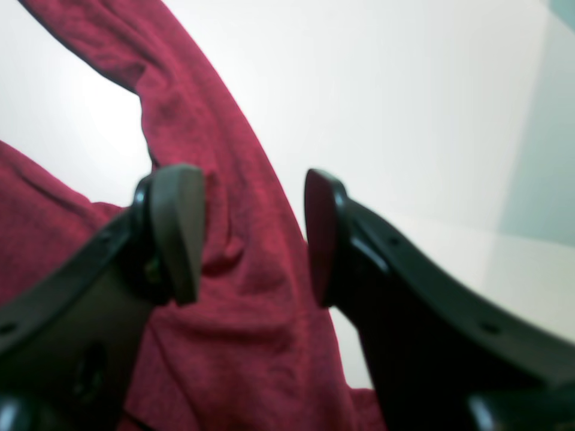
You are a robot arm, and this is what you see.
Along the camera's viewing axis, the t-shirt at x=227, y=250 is 0.21 metres out.
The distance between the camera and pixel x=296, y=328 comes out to 0.21 metres.
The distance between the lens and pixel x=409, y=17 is 0.32 metres.
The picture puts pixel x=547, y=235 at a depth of 0.30 metres.
